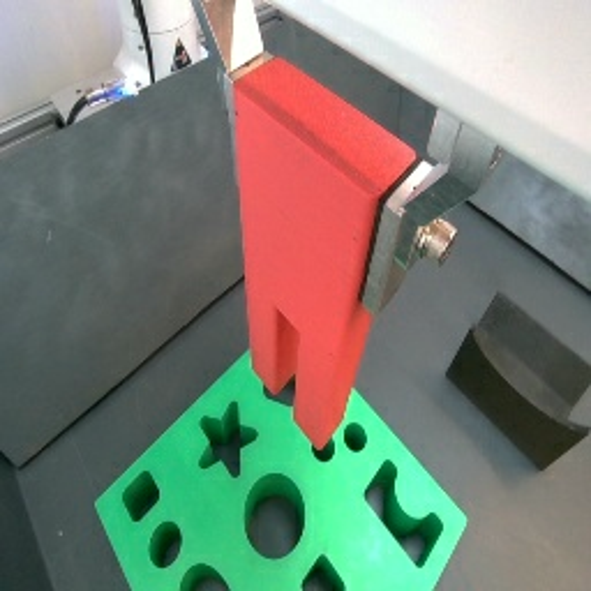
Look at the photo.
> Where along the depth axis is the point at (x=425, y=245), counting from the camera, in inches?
4.5 inches, roughly.
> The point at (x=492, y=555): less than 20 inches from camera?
Yes.
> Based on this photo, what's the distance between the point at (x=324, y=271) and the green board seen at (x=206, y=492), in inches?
Somewhere around 9.5 inches.
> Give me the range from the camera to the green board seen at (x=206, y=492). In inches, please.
Around 12.5 inches.
